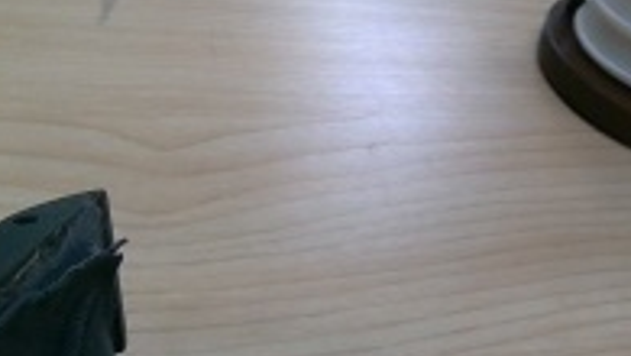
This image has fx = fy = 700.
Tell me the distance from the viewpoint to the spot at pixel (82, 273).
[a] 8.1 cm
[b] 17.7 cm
a
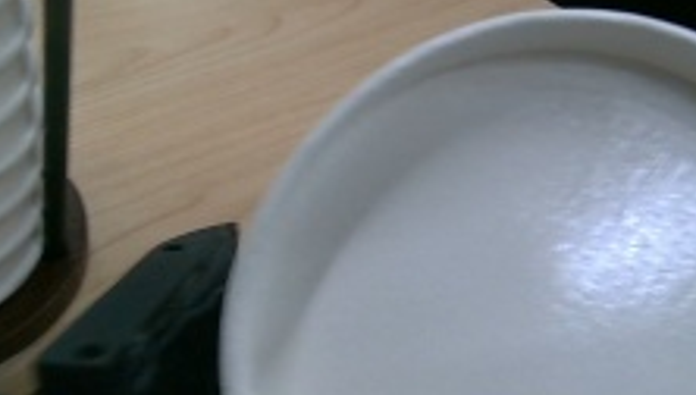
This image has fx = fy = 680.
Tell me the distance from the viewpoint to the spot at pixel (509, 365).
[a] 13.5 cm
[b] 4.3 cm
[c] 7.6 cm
c
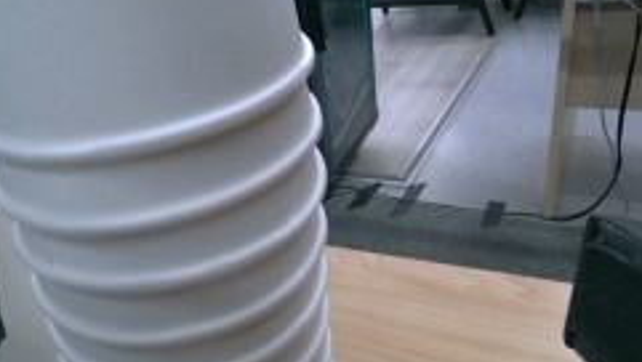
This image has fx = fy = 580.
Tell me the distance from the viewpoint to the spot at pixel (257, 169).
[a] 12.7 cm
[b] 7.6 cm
a
